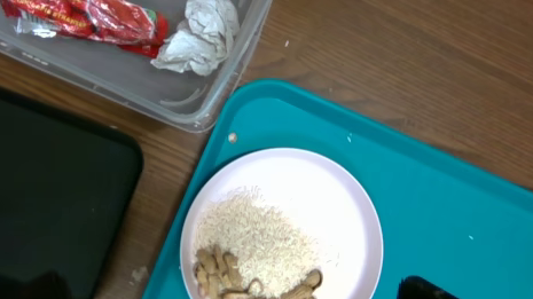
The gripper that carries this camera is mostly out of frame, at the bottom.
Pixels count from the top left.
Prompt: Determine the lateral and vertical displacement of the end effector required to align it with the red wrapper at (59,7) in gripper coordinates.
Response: 5.8in left and 2.0in up

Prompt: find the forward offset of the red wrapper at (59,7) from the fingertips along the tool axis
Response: 10.4in

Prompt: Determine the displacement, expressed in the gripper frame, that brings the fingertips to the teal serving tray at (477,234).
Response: 9.7in right, 6.4in down and 9.2in forward

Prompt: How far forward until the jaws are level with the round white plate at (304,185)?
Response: 9.3in

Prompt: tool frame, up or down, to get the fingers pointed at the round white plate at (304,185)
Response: down

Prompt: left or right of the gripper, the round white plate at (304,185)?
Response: right

